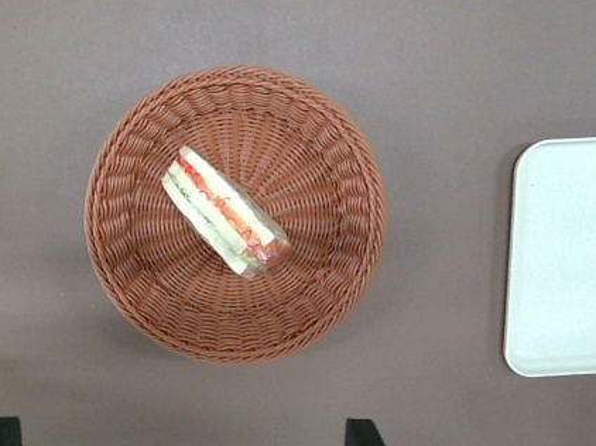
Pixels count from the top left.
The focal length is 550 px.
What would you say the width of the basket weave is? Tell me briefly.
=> Something like 29 cm.
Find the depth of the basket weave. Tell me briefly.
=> Depth: 55 cm.
